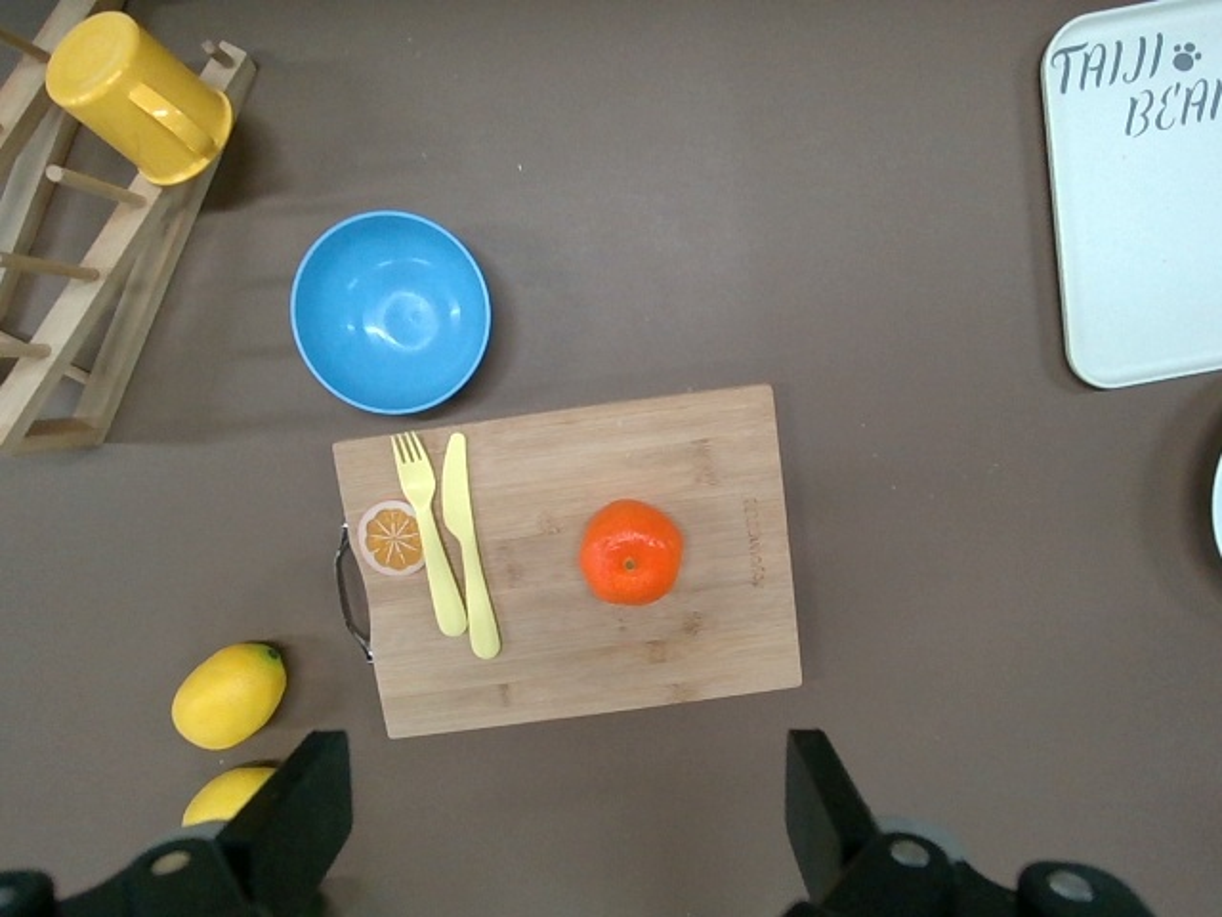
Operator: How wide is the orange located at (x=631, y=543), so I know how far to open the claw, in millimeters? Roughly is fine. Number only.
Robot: 68
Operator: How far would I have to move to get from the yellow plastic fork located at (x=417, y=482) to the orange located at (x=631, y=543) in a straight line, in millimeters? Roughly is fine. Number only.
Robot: 168
